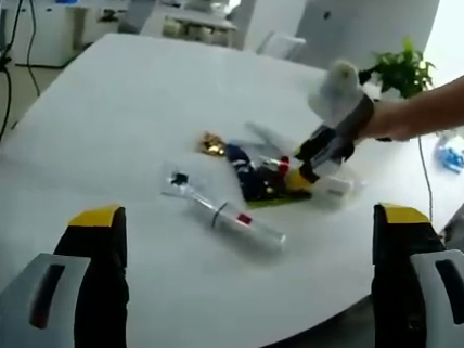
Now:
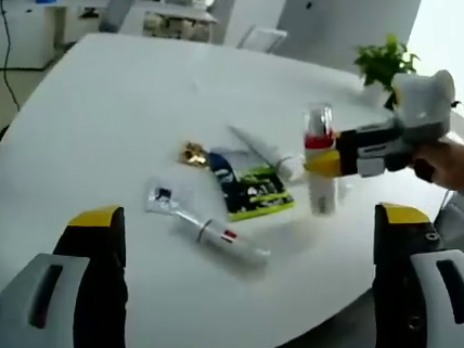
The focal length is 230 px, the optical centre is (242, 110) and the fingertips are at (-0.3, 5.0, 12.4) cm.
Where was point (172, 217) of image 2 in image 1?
[187, 201]
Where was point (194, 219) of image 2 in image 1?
[209, 204]
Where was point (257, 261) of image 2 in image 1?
[272, 247]
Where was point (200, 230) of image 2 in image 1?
[214, 214]
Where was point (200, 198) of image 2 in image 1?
[216, 185]
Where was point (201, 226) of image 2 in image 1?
[215, 210]
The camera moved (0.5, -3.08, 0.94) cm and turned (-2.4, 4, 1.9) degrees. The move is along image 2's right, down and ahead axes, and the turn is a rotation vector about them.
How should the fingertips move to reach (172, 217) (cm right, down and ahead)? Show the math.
In image 1: (187, 201)
Lens distortion: too large to triangulate
Depth ≈ 26.7 cm
Right of the camera ≈ -9.1 cm
Down from the camera ≈ 13.9 cm
Offset = (right, down, depth) − fingertips = (-9.1, 13.9, 26.7) − (-0.3, 5.0, 12.4) = (-8.8, 8.9, 14.3) cm
Would the fingertips close on that exact spot? no
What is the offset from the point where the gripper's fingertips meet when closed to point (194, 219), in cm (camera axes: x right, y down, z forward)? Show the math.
In image 1: (209, 204)
Lens distortion: too large to triangulate
Depth ≈ 25.1 cm
Right of the camera ≈ -5.8 cm
Down from the camera ≈ 13.1 cm
Offset = (right, down, depth) − fingertips = (-5.8, 13.1, 25.1) − (-0.3, 5.0, 12.4) = (-5.5, 8.1, 12.7) cm
Would the fingertips close on that exact spot? no
